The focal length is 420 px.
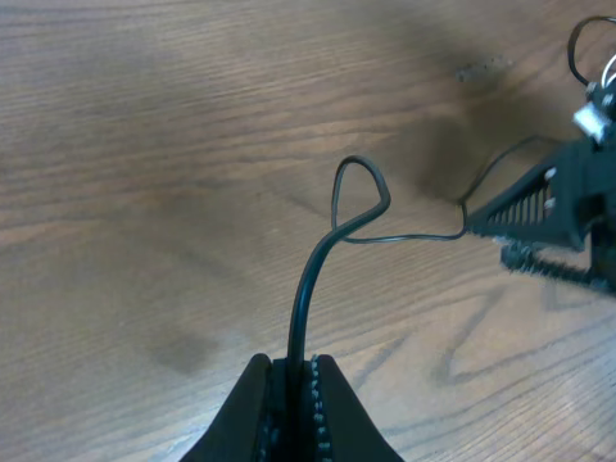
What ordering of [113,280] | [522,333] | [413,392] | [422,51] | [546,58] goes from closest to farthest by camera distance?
[113,280] → [413,392] → [522,333] → [422,51] → [546,58]

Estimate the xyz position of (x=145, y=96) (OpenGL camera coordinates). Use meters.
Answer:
(-0.148, 0.122, -0.373)

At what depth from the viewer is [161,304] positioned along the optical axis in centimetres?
32.8

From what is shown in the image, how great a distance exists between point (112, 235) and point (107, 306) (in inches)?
2.24

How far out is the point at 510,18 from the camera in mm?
509

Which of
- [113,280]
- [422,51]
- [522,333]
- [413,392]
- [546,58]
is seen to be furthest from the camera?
[546,58]

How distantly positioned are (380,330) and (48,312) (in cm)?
26.7

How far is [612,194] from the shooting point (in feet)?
0.73

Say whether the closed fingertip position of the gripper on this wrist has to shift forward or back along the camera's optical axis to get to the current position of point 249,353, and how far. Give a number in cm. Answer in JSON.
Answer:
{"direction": "forward", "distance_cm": 23.9}

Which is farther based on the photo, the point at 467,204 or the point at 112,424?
the point at 467,204

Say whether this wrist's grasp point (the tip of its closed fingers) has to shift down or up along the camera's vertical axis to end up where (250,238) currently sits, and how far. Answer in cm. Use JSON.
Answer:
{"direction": "up", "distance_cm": 2.8}

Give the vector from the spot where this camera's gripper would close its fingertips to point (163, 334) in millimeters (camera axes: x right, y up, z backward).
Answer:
(-109, -47, -227)

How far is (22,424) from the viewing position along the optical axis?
28.5 centimetres

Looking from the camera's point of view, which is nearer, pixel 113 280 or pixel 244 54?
pixel 113 280

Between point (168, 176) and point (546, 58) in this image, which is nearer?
point (168, 176)

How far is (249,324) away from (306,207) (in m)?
0.12

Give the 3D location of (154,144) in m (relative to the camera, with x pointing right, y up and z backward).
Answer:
(-0.135, 0.076, -0.362)

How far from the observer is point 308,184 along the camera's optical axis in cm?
38.6

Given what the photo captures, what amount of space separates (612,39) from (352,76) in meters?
0.37

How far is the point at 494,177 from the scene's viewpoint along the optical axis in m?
0.44

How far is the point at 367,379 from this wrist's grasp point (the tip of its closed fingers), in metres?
0.28

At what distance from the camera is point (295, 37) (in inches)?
16.86

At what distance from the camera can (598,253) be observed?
239 mm

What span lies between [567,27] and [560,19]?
0.045ft

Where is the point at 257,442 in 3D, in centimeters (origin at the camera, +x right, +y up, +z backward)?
(-0.7, -3.1, -6.1)

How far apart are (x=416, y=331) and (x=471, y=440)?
0.10m

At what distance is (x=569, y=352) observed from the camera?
0.40m
